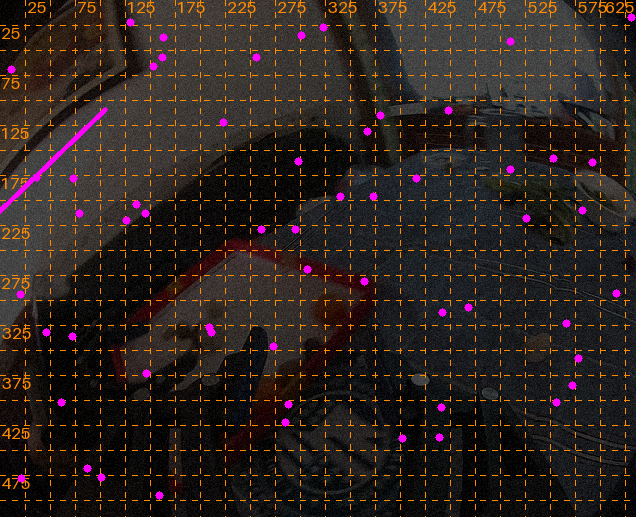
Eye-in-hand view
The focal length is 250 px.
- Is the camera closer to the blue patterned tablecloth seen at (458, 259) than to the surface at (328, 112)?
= yes
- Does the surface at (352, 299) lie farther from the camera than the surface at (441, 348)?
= yes
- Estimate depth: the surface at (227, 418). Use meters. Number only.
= 0.059
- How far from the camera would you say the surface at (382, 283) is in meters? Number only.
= 0.261
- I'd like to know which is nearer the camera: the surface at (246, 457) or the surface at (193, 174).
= surface at (246, 457)
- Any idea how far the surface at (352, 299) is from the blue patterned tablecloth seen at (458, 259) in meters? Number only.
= 0.133
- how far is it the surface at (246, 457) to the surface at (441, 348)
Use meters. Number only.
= 0.180
